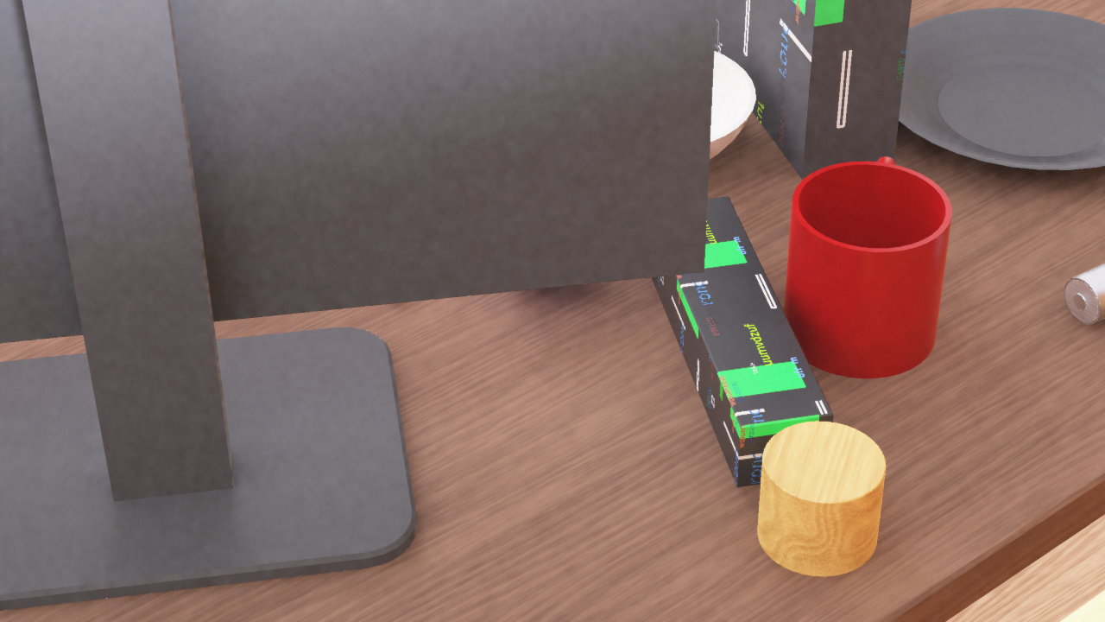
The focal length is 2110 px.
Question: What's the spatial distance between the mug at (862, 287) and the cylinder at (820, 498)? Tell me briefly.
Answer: ~14.2 cm

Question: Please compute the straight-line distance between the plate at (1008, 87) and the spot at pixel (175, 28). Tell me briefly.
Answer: 59.0 cm or so.

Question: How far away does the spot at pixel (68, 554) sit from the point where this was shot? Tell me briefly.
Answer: Approximately 94.9 cm.

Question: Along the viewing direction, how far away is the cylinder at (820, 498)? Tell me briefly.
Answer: Roughly 92.2 cm.

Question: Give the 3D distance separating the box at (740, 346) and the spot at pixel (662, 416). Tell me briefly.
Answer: I get 5.4 cm.

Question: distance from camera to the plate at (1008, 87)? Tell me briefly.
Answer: I'd say 126.8 cm.

